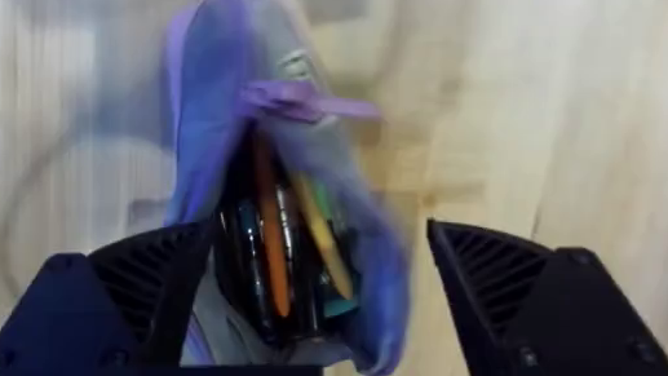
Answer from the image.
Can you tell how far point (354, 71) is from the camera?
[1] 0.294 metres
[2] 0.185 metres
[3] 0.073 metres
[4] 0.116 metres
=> [1] 0.294 metres
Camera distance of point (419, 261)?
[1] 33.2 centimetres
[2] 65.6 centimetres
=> [1] 33.2 centimetres
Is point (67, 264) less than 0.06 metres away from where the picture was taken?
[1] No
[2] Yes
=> [1] No
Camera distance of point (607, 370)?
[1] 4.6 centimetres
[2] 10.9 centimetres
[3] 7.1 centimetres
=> [2] 10.9 centimetres
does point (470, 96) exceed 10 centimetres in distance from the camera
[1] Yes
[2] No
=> [1] Yes
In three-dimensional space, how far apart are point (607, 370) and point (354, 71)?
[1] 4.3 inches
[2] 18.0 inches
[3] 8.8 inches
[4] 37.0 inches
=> [3] 8.8 inches
